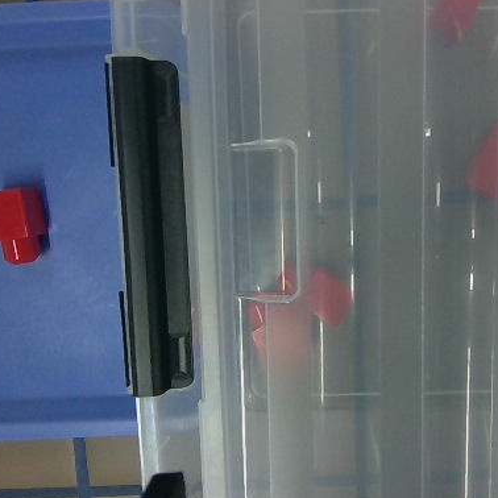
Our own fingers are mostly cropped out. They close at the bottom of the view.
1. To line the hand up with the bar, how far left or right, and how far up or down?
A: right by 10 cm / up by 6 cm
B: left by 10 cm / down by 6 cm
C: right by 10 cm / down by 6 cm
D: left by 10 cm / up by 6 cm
D
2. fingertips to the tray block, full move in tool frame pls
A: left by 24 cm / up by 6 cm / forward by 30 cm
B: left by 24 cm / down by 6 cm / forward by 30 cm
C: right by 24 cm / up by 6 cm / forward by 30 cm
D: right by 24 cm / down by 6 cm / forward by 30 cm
A
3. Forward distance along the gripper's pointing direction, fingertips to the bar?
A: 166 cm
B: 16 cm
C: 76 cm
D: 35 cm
B
